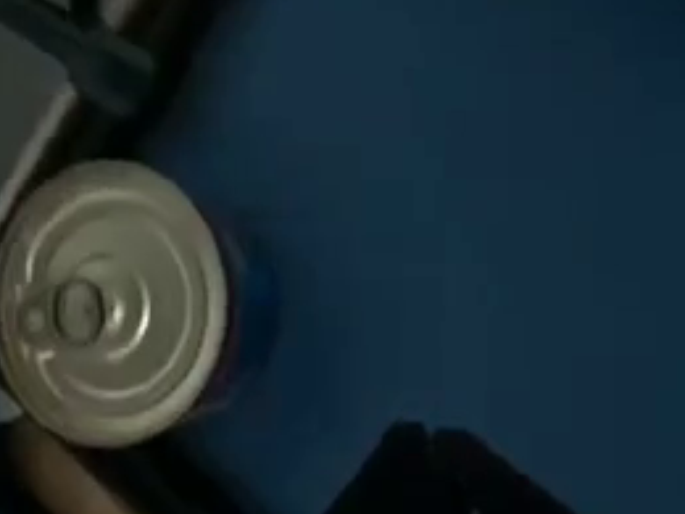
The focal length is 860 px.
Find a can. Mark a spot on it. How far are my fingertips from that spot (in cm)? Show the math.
Where the fingertips would meet: at (446, 474), depth ≈ 11.0 cm
Can: at (135, 293), depth ≈ 24.9 cm
Forward = object depth − fingertip depth = 24.9 − 11.0 = 13.9 cm
Right of the fingertips ≈ -7.8 cm
Down from the fingertips ≈ -2.8 cm
Total distance = √(forward² + right² + down²) = √(13.9² + (-7.8)² + (-2.8)²) = 16.2 cm
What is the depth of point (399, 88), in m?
0.270
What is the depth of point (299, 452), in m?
0.284
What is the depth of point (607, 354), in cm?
25.1
